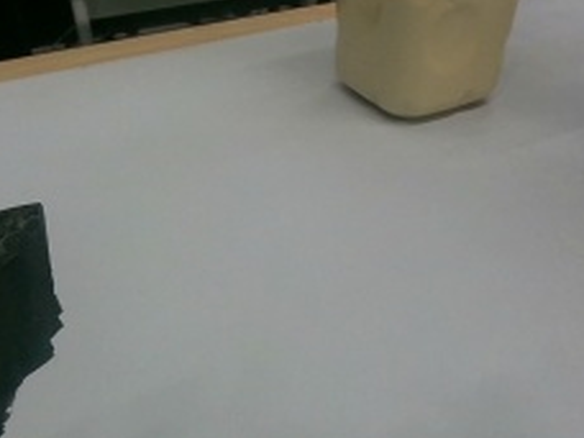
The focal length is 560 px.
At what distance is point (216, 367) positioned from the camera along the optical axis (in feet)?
0.633

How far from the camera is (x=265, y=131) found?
32.4 centimetres

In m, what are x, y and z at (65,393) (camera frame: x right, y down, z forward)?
(-0.076, 0.058, 0.184)

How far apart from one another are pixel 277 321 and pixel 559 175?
173mm

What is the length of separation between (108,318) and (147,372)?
3.1 centimetres

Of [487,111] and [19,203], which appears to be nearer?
[19,203]

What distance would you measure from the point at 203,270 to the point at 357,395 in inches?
3.28

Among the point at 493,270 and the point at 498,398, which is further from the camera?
the point at 493,270

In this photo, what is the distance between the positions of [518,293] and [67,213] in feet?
0.664

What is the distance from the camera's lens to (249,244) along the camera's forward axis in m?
0.244

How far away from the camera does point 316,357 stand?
196mm

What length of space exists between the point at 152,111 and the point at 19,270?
0.281m

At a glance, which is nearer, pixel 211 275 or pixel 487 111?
pixel 211 275

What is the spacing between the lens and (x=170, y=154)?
0.994 ft

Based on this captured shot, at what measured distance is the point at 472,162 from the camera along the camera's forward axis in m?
0.297

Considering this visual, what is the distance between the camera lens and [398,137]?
1.043 feet

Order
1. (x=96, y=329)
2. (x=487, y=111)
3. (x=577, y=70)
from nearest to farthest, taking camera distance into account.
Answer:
(x=96, y=329)
(x=487, y=111)
(x=577, y=70)

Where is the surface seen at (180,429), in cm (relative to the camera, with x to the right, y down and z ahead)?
(-3.5, 6.6, 17.4)

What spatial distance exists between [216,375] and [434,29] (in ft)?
0.687

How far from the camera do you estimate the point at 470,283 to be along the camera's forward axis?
0.740 feet

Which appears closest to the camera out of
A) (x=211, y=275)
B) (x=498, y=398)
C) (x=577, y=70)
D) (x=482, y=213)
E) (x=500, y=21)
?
(x=498, y=398)

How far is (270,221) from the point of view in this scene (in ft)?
0.843

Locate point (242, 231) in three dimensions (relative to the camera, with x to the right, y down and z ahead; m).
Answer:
(-0.023, 0.006, 0.250)
